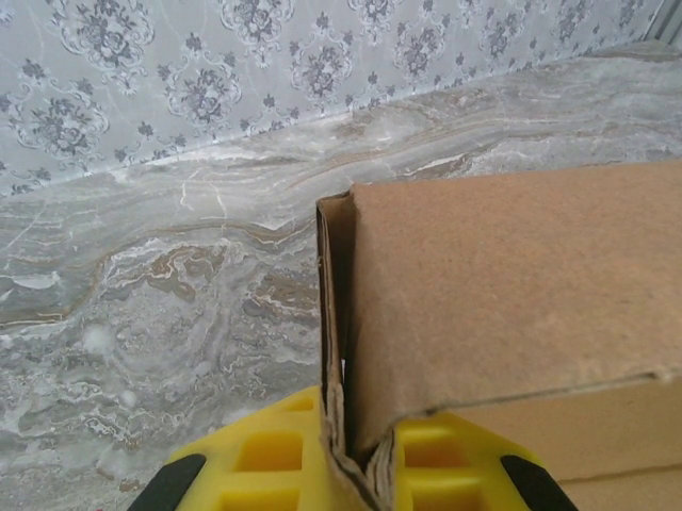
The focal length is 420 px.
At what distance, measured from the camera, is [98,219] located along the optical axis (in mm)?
314

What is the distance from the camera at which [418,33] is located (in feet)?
1.411

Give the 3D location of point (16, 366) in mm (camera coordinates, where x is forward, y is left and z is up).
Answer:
(235, 187, -63)

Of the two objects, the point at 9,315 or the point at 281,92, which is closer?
the point at 9,315

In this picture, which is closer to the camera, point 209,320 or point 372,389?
point 372,389

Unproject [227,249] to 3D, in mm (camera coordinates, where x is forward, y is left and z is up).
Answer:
(298, 85, 5)

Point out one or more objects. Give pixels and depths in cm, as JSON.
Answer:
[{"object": "paper box", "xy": [513, 287], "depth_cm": 7.0}]

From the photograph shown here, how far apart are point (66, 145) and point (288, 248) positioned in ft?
0.705

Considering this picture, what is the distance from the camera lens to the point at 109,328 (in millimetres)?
253

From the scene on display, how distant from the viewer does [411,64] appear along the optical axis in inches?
17.79

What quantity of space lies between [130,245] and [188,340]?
0.096m

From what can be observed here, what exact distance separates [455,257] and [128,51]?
34.5cm

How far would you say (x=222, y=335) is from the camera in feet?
0.829

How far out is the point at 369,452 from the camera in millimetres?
64

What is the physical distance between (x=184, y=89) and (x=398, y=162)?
0.195 m

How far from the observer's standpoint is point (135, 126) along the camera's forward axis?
361 mm

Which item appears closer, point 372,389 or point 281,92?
point 372,389

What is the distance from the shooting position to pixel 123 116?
13.80 inches
